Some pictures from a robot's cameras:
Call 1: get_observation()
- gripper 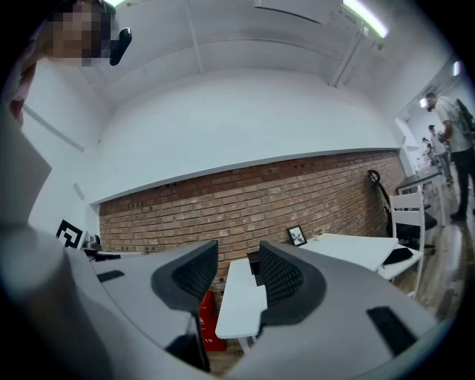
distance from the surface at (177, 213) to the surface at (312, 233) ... 112.0 cm
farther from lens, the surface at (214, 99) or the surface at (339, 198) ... the surface at (214, 99)
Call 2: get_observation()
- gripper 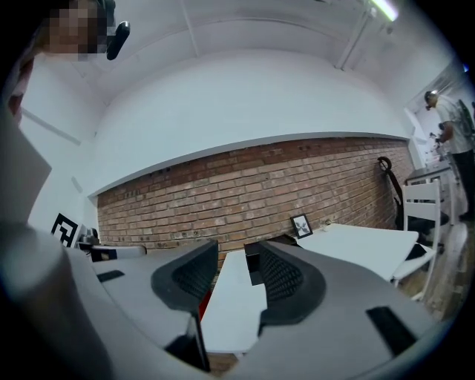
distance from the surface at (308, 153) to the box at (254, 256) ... 84.0 cm
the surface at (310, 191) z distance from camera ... 73.7 cm
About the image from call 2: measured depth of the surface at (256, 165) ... 79.3 cm
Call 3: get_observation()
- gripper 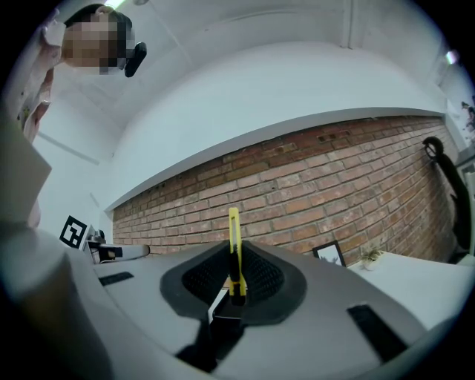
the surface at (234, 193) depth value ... 56.4 cm
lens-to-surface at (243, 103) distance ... 53.6 cm
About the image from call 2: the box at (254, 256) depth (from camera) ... 44.1 cm
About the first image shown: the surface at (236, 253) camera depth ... 75.5 cm
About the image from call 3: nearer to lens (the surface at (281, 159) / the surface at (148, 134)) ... the surface at (281, 159)
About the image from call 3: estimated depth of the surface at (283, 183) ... 50.0 cm
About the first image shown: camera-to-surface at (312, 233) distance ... 77.4 cm
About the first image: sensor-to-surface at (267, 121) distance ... 90.2 cm
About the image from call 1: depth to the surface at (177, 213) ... 84.0 cm
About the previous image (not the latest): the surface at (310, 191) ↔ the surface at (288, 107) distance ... 67.3 cm
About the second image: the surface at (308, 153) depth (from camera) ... 79.2 cm
